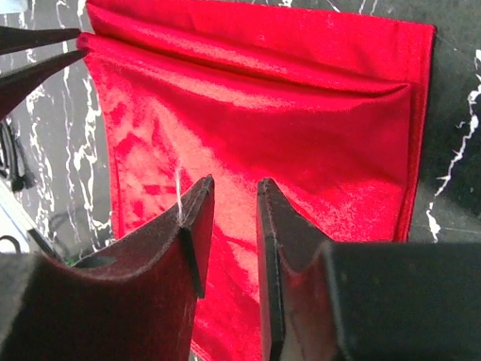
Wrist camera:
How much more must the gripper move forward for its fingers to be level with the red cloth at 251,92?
5.8 centimeters
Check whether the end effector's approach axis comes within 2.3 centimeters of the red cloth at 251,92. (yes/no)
yes
